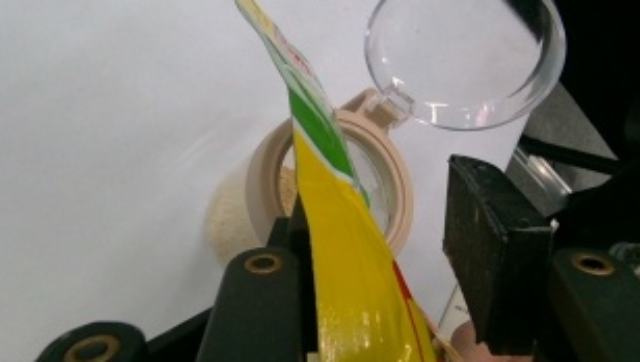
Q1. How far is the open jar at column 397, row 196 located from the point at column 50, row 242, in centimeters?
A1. 17.2 cm

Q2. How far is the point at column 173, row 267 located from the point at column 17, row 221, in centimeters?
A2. 7.5 cm

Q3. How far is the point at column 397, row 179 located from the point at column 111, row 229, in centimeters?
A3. 15.2 cm

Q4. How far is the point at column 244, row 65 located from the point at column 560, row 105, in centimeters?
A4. 148.1 cm

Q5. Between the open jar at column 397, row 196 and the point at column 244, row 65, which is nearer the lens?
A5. I'd say the open jar at column 397, row 196.

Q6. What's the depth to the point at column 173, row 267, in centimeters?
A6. It's 25.2 cm away.

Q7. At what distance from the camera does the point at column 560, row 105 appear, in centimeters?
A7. Approximately 148.6 cm.

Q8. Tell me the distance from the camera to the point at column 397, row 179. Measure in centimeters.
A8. It's roughly 22.1 cm from the lens.

